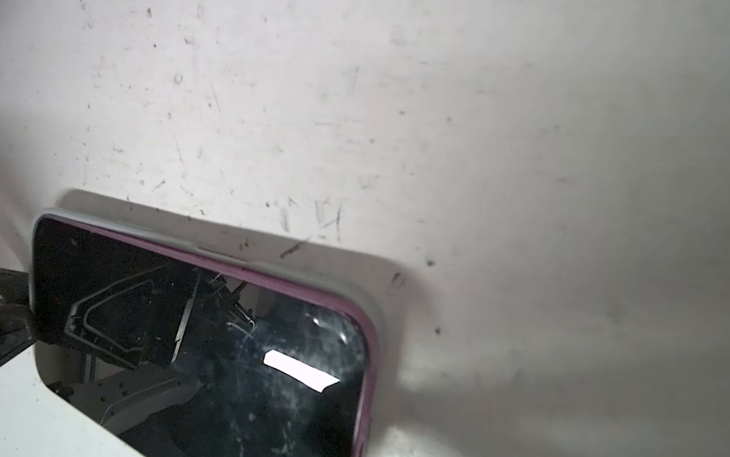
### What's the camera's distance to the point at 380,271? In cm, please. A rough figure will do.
~11 centimeters

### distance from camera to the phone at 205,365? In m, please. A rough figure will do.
~0.12 meters

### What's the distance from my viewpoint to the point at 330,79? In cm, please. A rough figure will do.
~11 centimeters

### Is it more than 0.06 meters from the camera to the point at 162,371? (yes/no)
Yes

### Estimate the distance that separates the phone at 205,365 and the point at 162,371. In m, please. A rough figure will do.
~0.02 meters

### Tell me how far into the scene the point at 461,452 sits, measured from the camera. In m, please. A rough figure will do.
~0.11 meters

